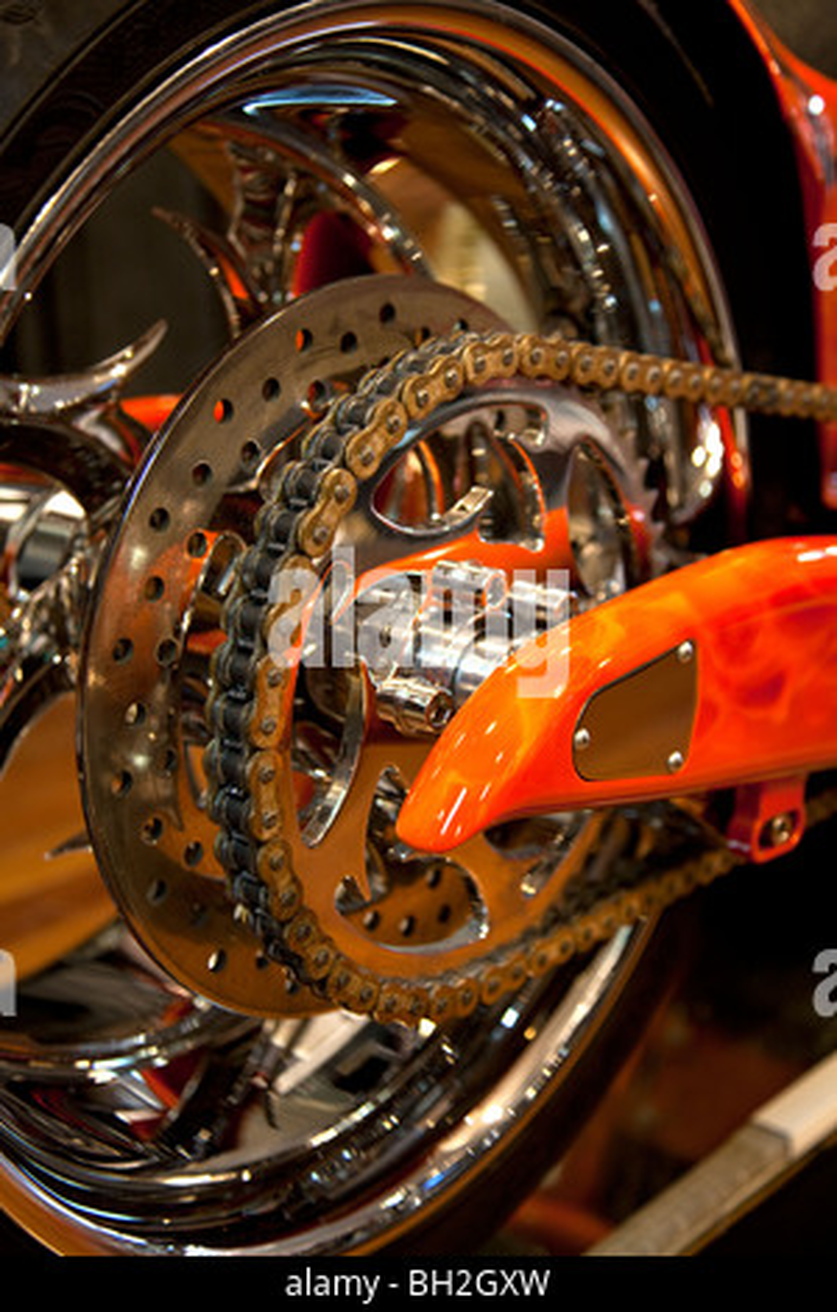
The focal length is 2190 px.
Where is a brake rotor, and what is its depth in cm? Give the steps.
Pixel: (191, 601)
Opposite edges: (140, 942), (302, 300)
Apparent size = √((302 − 140)² + (942 − 300)²) = 662 px
True size ≈ 26.0 cm
Depth = focal length × true size ÷ apparent size = 2190 × 26.0 ÷ 662 = 86.0 cm
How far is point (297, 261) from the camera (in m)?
1.044
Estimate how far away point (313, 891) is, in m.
0.835
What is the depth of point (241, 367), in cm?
84.5
